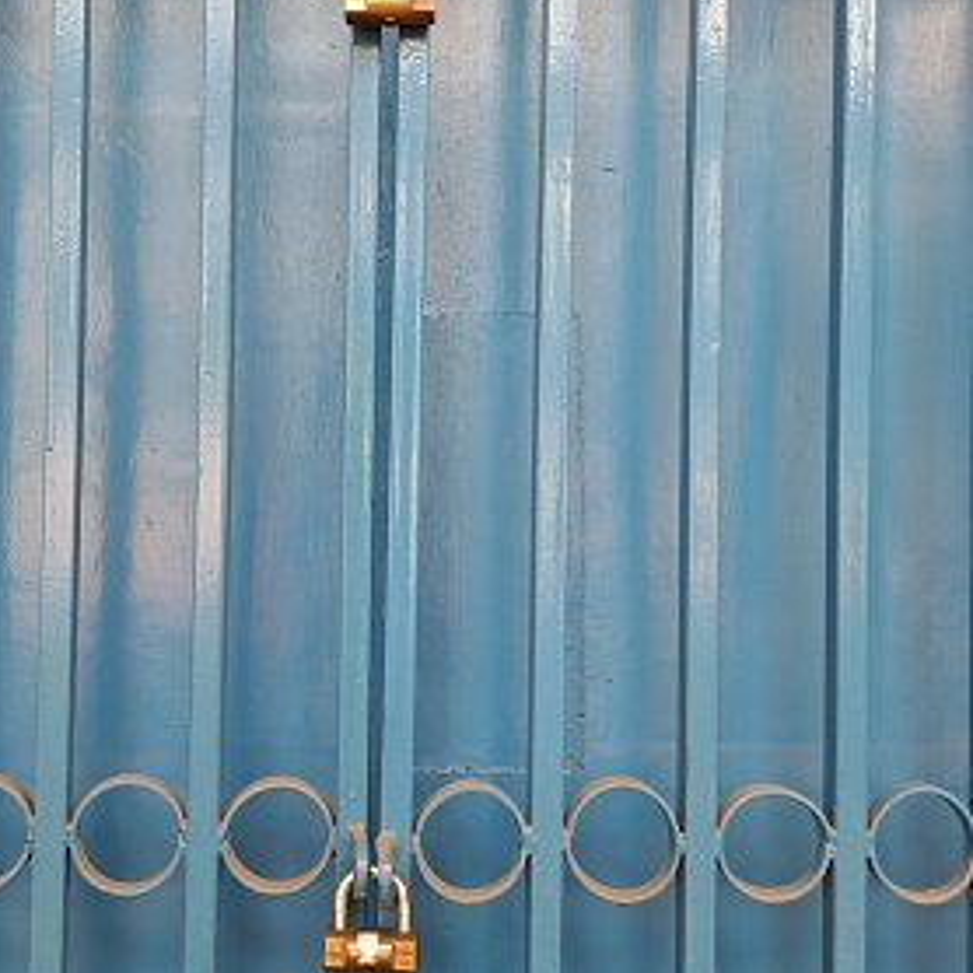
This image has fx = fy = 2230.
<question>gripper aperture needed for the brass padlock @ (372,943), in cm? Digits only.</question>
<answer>6</answer>
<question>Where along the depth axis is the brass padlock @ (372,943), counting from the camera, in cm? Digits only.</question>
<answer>155</answer>
